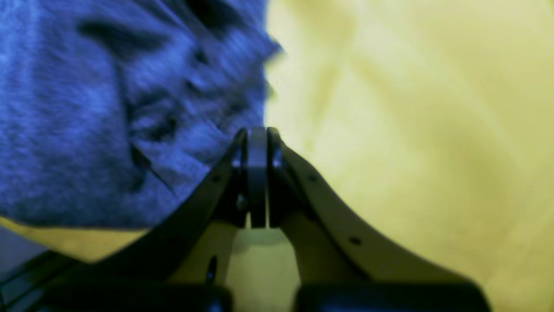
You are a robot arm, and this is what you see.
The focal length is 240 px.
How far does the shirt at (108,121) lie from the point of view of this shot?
roughly 14.3 cm
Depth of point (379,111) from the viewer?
roughly 15.0 cm
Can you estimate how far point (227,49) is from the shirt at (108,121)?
roughly 8.5 cm
